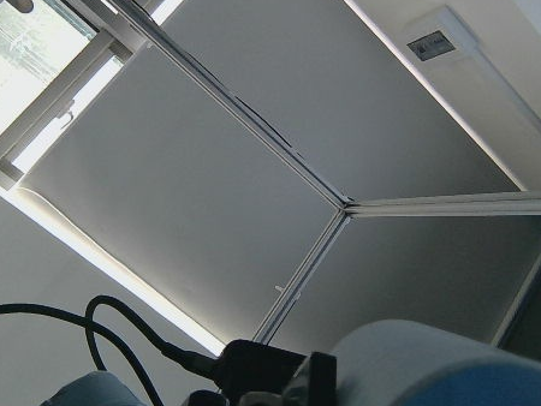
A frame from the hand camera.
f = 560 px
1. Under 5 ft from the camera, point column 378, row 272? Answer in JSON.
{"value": false}
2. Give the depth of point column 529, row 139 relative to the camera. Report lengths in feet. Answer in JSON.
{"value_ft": 9.1}
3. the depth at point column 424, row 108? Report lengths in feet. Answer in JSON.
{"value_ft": 9.6}
